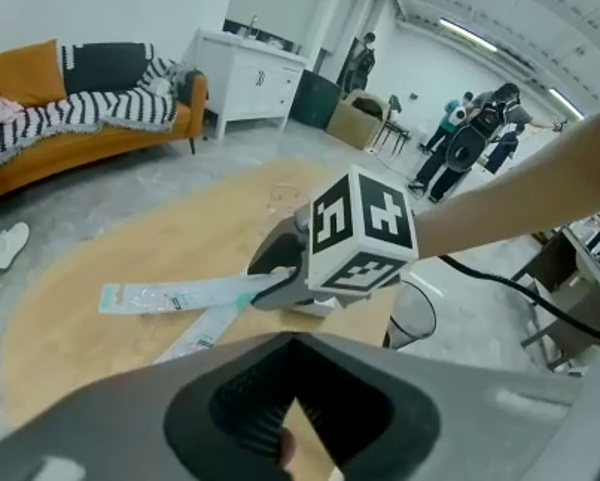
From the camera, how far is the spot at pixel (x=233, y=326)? 314 mm.
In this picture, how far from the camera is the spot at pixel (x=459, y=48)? 3251 mm.
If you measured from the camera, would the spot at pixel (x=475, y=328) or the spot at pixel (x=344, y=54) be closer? The spot at pixel (x=475, y=328).
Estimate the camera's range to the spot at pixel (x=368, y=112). 2608 mm.
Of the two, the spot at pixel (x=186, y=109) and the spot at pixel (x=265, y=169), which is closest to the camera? The spot at pixel (x=265, y=169).
